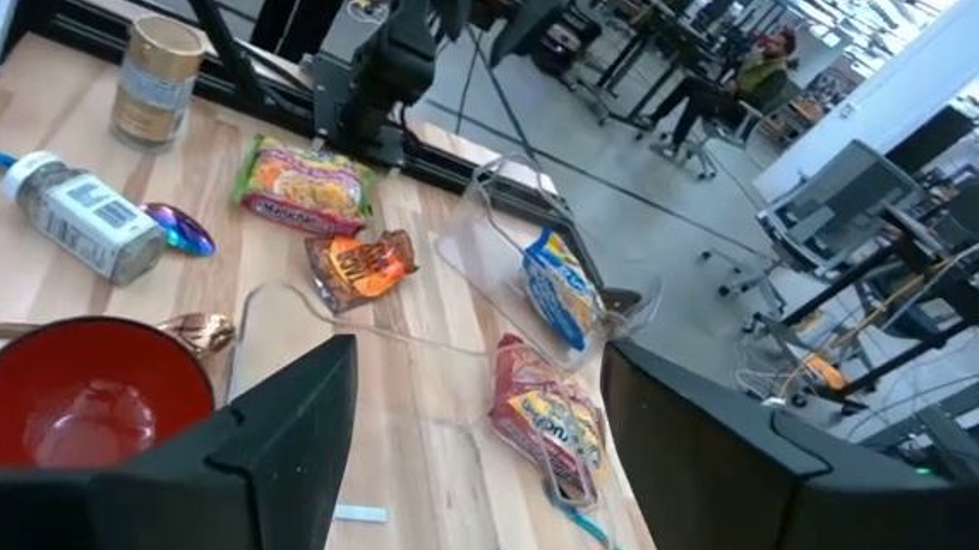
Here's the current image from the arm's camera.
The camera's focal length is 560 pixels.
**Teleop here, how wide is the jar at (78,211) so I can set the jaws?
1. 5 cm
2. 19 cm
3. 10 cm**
1.

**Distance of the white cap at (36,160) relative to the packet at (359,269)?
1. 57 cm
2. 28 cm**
2.

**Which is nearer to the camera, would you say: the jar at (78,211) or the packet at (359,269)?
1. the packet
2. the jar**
2.

